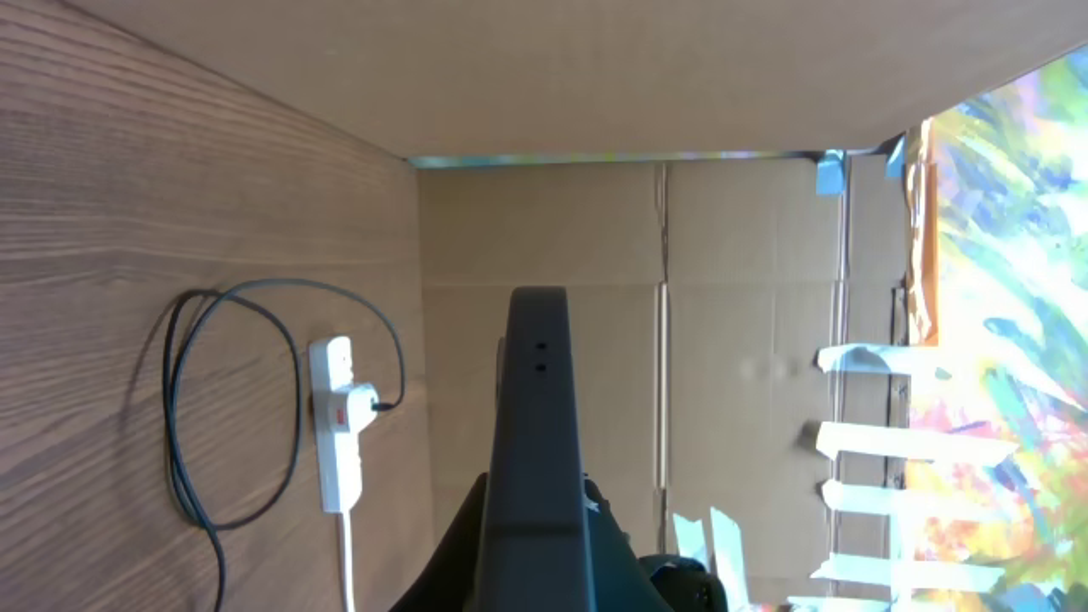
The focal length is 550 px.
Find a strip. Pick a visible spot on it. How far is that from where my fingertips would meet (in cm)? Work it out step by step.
Where the fingertips would meet: at (540, 502), depth ≈ 9.5 cm
Strip: at (844, 436), depth ≈ 96.3 cm
Ahead = object depth − fingertip depth = 96.3 − 9.5 = 86.8 cm
Right of the fingertips ≈ 52.4 cm
Down from the fingertips ≈ 19.3 cm
Distance = √(ahead² + right² + down²) = √(86.8² + 52.4² + 19.3²) = 103.2 cm
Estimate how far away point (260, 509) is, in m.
0.53
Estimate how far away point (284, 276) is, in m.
0.58
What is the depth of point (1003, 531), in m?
0.95
